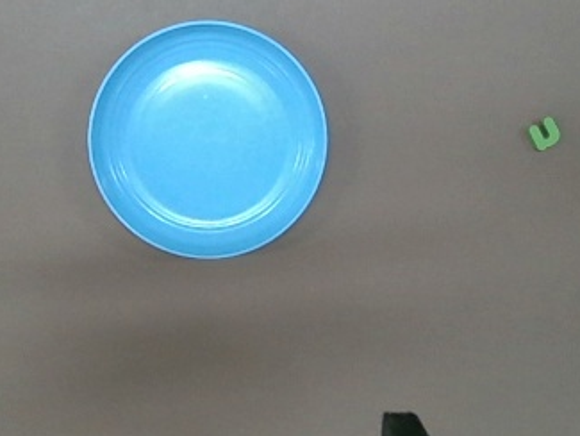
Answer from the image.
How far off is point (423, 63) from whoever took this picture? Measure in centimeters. About 60 cm.
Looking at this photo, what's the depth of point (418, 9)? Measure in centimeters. About 59 cm.
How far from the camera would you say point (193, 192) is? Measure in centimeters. About 59 cm.
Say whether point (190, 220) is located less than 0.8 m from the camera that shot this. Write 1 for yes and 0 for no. 1
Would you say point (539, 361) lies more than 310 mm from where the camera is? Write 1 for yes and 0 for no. 1
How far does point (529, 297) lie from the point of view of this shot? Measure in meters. About 0.65 m.
